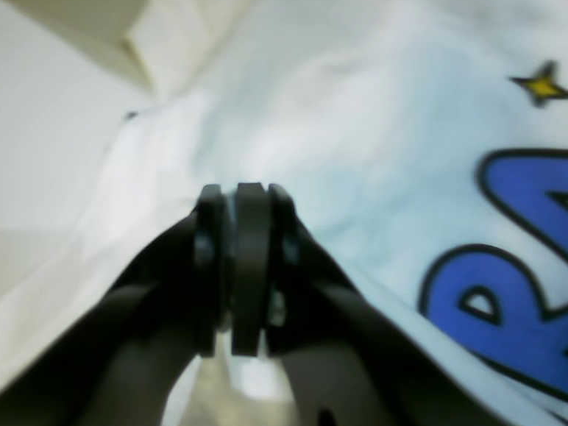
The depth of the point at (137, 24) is 17.8 centimeters.
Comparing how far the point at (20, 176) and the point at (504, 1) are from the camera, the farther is the point at (504, 1).
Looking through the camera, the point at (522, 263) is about 16.3 centimeters away.
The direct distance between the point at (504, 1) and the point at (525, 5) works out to 1.0 centimeters.
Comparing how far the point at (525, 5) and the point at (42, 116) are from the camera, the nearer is the point at (42, 116).
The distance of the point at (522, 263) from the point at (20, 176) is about 20.4 centimeters.
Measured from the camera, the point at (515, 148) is 17.2 centimeters away.
